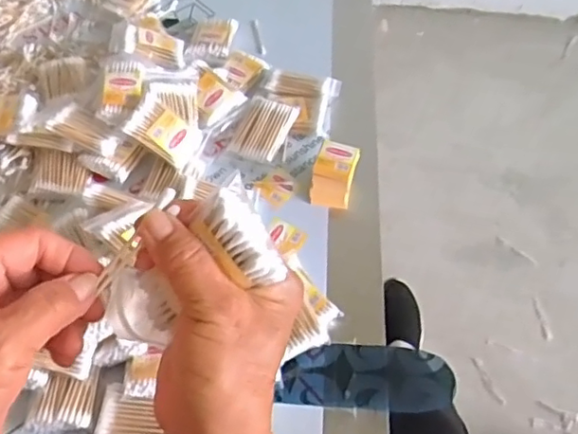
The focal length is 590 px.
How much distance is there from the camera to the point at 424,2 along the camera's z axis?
5.202 ft

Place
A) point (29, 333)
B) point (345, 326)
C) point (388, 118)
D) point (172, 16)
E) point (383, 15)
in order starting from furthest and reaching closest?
1. point (383, 15)
2. point (388, 118)
3. point (172, 16)
4. point (345, 326)
5. point (29, 333)

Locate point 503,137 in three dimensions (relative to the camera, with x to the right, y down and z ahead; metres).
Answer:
(0.487, -0.180, 1.348)

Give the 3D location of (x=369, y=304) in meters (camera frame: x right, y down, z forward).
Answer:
(0.078, 0.085, 0.578)

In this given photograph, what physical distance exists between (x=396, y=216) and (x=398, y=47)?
503 millimetres

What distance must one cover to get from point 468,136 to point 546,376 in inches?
21.48

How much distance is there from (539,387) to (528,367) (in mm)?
37

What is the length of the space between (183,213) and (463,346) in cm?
88.2

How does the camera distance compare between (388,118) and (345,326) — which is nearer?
(345,326)

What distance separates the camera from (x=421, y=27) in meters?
1.53

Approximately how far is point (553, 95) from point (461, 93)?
0.22 m

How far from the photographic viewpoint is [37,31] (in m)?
0.80

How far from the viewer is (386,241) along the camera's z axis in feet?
3.88

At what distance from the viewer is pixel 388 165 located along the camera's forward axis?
4.129 feet

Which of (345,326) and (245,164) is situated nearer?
(345,326)

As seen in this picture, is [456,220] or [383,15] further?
[383,15]

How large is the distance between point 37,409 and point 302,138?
0.40m

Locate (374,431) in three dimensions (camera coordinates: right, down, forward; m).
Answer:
(0.074, 0.185, 0.511)

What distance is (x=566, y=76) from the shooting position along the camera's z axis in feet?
4.78

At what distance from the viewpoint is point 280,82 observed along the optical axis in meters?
0.73

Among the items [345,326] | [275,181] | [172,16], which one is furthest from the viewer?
[172,16]

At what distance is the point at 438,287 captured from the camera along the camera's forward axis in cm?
112.1

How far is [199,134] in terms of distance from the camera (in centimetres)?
66.1
